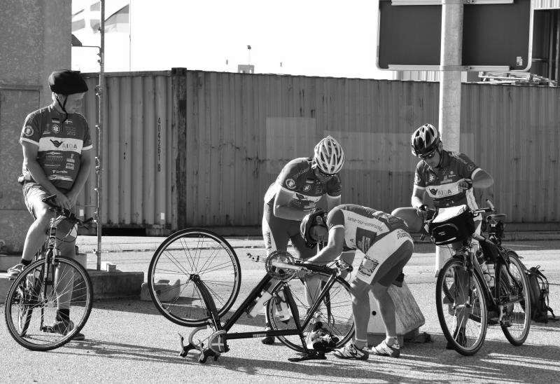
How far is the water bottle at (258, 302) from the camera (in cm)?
1353.1
